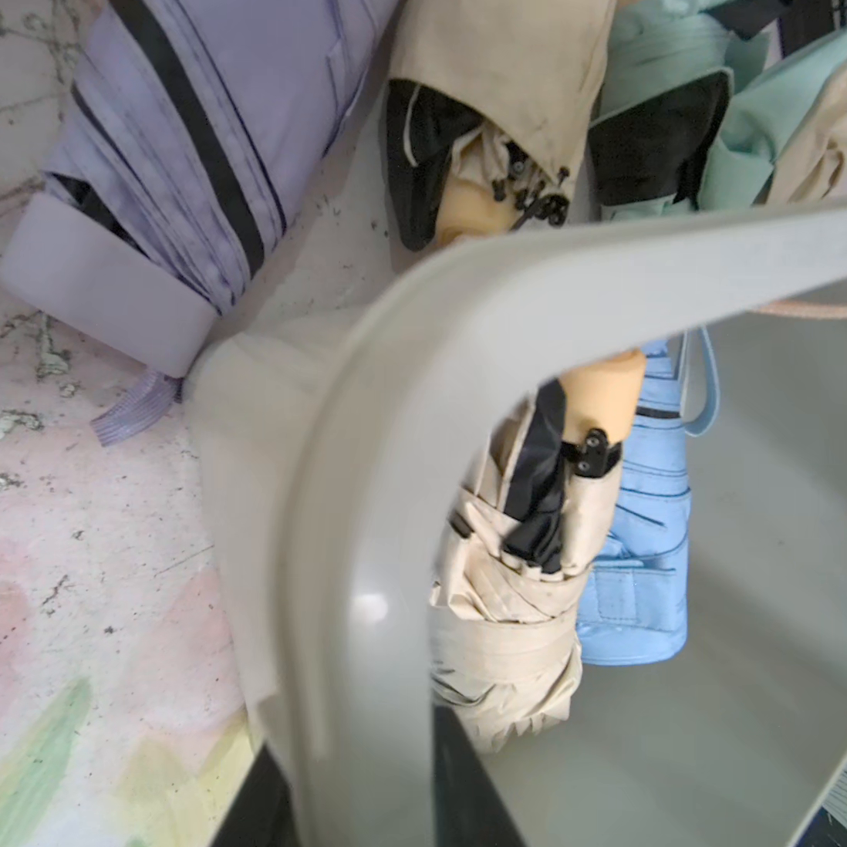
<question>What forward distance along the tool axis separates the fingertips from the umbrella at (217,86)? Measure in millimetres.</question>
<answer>89 millimetres.</answer>
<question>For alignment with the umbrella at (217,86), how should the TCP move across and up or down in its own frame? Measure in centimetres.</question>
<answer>3.6 centimetres left and 10.4 centimetres up.</answer>
